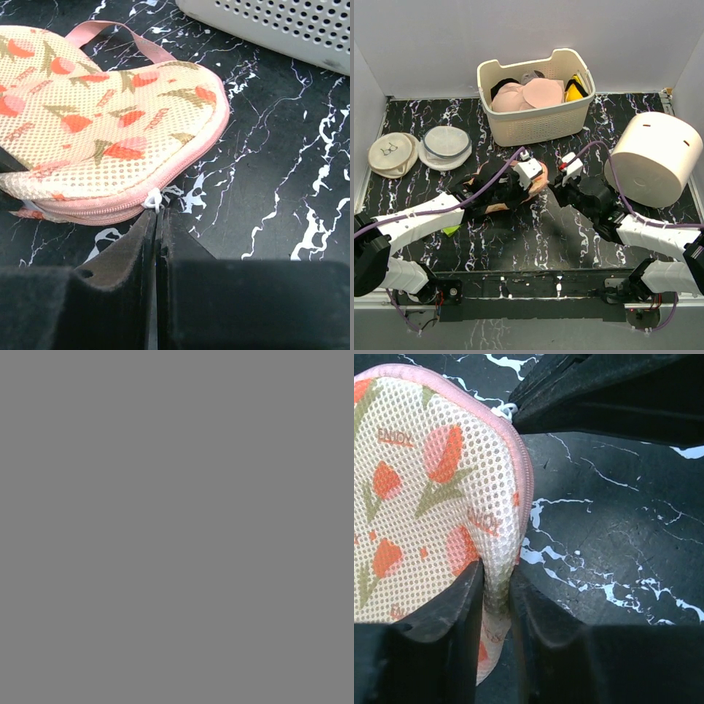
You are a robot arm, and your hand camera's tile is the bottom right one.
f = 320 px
[request] What's the distance between the gripper's fingertips and the laundry bag located at (400, 492)? Reply in plain English.
[reply] Distance from the fingertips to the laundry bag located at (400, 492): 6.3 centimetres.
